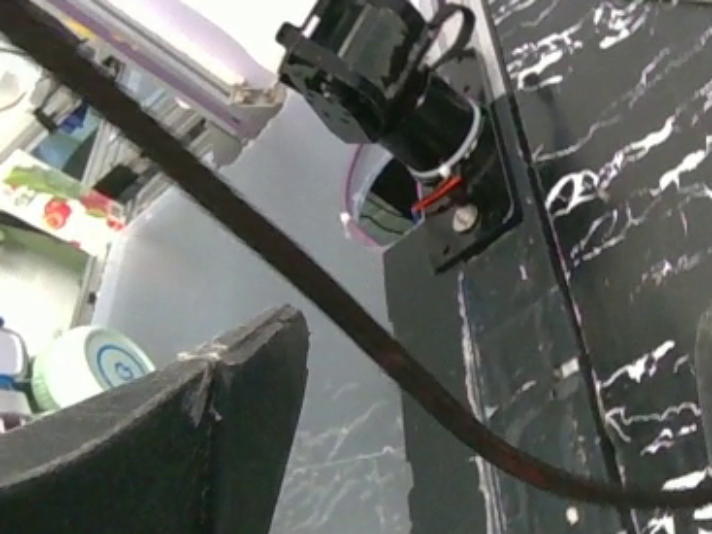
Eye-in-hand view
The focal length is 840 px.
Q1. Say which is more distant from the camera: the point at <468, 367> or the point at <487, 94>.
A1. point at <487, 94>

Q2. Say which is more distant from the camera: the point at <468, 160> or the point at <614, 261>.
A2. point at <468, 160>

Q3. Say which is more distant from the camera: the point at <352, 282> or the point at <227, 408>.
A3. point at <352, 282>

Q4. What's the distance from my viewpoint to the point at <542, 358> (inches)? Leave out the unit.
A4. 17.3

